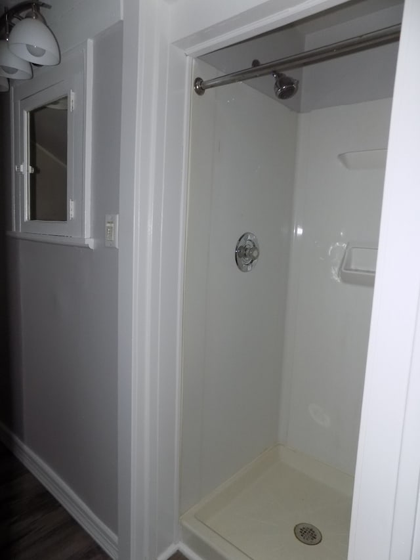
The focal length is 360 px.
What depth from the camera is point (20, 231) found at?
67.8 inches

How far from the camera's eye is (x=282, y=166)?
5.89ft

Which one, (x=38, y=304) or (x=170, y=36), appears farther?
(x=38, y=304)

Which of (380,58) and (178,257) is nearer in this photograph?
(178,257)

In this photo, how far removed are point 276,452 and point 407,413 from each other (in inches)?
60.8

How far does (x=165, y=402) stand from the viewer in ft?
4.37

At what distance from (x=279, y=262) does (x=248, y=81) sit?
0.85m

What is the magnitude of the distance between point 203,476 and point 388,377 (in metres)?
1.18

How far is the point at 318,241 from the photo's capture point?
1873 mm

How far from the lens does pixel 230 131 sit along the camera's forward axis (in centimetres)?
147

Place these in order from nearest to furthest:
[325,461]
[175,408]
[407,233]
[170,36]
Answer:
1. [407,233]
2. [170,36]
3. [175,408]
4. [325,461]

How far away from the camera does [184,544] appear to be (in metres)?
1.47

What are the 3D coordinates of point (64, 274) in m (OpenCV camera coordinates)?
(-0.61, -0.02, 1.52)

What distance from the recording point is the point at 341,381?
6.07 feet

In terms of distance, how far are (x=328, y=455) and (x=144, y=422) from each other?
3.80ft

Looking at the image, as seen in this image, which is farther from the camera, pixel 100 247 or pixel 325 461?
pixel 325 461

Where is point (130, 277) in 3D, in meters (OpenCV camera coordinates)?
(-0.26, -0.01, 1.18)

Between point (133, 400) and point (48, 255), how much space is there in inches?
30.5

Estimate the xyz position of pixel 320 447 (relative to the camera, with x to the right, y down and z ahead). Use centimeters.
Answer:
(59, 90, 195)

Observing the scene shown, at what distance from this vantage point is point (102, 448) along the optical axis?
1439 millimetres

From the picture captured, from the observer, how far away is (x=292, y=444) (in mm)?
2051

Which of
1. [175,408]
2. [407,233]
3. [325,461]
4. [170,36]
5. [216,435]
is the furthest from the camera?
[325,461]

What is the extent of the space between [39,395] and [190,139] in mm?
1417
